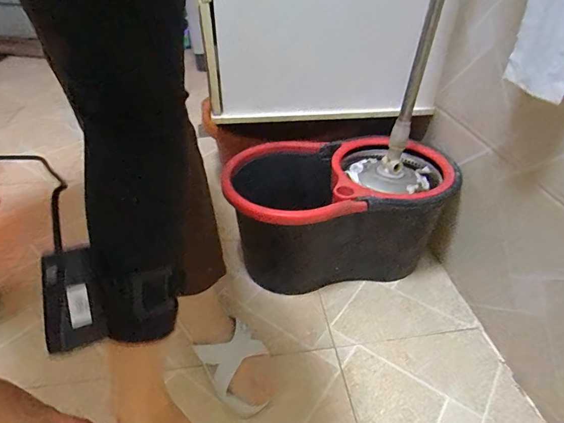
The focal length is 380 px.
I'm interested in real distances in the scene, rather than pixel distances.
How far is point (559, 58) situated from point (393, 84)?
281 millimetres

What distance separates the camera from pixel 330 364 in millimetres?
617

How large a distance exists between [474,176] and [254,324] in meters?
0.47

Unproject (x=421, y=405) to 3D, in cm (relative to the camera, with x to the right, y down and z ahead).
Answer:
(21.2, 29.5, 56.7)

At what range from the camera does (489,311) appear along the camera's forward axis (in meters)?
0.66

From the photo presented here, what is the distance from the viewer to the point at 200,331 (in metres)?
0.60

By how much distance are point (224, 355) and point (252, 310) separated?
10.9 cm

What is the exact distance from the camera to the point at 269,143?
72.8cm

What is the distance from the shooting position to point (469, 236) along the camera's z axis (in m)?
0.70

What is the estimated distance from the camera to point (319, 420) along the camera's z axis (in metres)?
0.54

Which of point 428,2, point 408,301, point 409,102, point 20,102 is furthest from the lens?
point 408,301

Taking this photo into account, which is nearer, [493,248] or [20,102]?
[20,102]

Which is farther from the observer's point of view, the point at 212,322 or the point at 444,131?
the point at 444,131

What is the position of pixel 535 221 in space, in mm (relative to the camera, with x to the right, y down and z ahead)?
(367, 15, 535)

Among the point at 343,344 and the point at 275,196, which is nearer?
the point at 343,344

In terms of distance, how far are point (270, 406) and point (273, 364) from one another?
0.06 m

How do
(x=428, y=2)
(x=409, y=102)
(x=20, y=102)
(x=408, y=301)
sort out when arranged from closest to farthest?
(x=20, y=102)
(x=428, y=2)
(x=409, y=102)
(x=408, y=301)

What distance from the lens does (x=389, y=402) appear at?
0.57 meters

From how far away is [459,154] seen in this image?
710mm

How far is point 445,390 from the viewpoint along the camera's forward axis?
1.925 ft

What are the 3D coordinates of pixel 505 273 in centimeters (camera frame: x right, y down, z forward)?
(36.4, 10.2, 60.4)

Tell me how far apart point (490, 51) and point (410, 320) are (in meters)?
0.48
